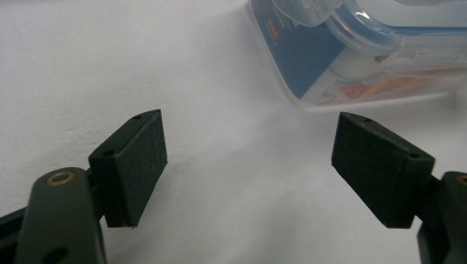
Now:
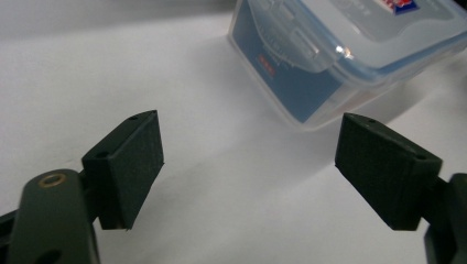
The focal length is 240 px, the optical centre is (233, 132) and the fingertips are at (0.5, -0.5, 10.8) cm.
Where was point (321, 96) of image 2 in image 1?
[321, 63]
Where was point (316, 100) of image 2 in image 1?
[316, 69]
